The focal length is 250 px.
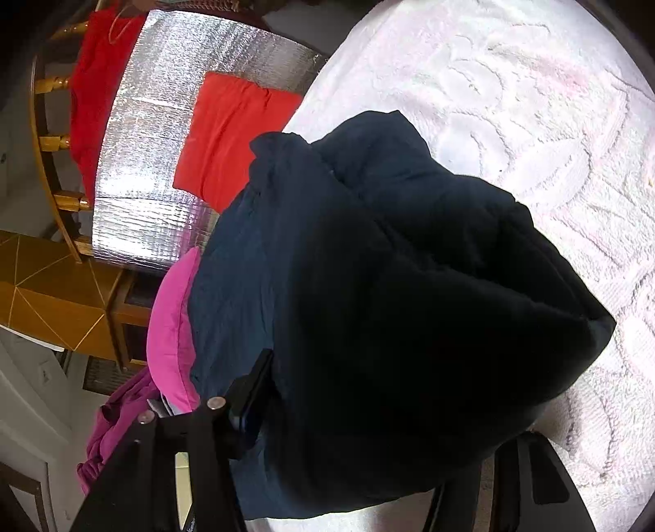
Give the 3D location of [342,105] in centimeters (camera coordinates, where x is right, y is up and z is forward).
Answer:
(1.3, 22.3, 25.4)

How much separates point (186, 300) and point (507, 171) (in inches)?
22.92

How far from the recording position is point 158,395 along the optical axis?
0.691 m

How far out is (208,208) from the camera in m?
0.855

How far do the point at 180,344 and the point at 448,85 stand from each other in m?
0.630

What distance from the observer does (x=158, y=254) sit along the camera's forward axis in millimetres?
872

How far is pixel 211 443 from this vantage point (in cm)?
5.6

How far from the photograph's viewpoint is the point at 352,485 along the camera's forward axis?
2.68 inches

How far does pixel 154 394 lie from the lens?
688mm

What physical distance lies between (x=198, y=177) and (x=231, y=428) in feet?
2.649

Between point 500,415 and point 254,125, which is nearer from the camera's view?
point 500,415

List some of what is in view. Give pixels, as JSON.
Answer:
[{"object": "wooden chair", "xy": [49, 143]}]

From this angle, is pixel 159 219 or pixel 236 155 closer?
pixel 236 155

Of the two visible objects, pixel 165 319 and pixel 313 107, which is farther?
pixel 165 319

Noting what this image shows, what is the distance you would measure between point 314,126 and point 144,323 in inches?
37.70

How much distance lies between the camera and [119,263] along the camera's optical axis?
31.72 inches

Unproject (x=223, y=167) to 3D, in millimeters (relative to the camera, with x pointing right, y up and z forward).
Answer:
(-304, 333, 606)

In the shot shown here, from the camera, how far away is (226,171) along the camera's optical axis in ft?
1.992
